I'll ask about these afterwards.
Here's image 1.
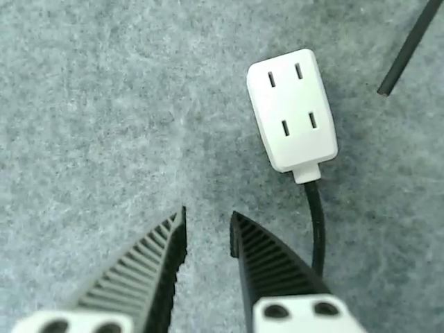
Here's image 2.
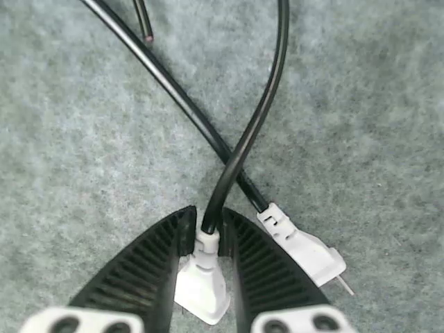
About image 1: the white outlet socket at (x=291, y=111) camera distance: 123 millimetres
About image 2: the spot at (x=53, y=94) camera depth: 130 millimetres
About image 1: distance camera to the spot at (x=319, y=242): 135 millimetres
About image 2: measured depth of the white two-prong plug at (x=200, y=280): 130 millimetres
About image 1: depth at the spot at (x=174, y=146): 143 millimetres
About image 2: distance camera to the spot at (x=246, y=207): 139 millimetres
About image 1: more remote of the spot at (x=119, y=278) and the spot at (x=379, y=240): the spot at (x=379, y=240)
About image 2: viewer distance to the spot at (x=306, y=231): 141 millimetres
